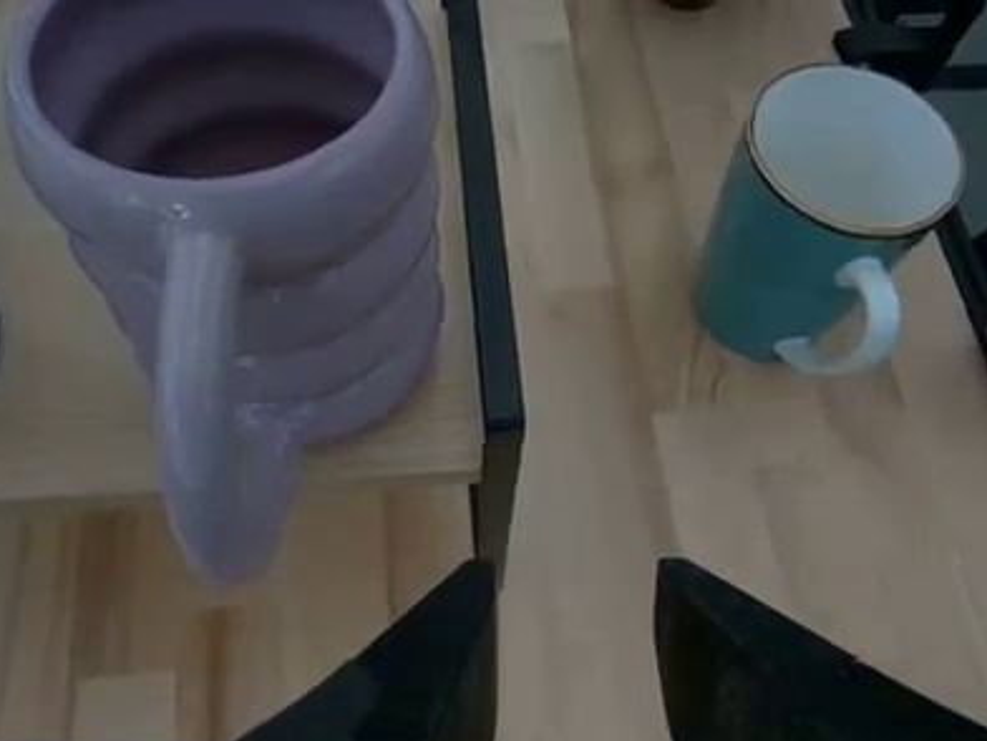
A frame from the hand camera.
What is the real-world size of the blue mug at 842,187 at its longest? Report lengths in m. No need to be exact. 0.14 m
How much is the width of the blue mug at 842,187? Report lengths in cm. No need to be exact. 8 cm
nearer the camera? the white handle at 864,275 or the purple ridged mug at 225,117 The purple ridged mug
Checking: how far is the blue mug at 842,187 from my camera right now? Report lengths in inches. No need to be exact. 13 in
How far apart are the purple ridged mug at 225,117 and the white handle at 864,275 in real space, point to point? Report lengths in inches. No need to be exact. 10 in
